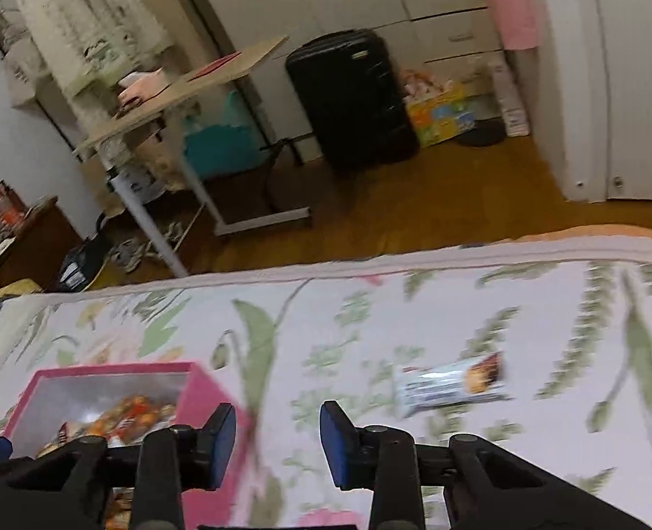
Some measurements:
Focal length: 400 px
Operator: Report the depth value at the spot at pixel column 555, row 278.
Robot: 15.3in
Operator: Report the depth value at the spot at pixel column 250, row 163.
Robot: 62.9in
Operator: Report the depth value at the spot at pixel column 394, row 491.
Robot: 2.6in
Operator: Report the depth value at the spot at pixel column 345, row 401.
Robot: 14.5in
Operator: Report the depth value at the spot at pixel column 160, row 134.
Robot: 50.0in
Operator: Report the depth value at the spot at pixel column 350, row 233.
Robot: 52.3in
